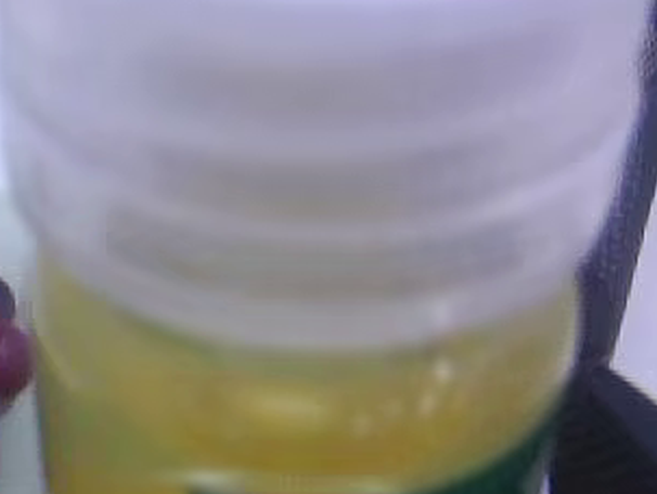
Prompt: Which one's further back, the spot at pixel [649, 57] or the spot at pixel [562, 488]?
Response: The spot at pixel [649, 57].

Prompt: How far does the spot at pixel [612, 352] lie from the point of view of this shot?
Response: 34 centimetres.

Prompt: I'd like the distance from the camera to the spot at pixel [614, 380].
Response: 12 centimetres.

Prompt: If I drew a straight line from the spot at pixel [562, 488] to the spot at pixel [649, 57], how long would it be?
Response: 21 centimetres.

Prompt: Compute the norm of the vector from the spot at pixel [616, 430] to the spot at pixel [612, 352].
Response: 24 centimetres.

Prompt: Say the depth of the spot at pixel [616, 430].
Response: 10 centimetres.

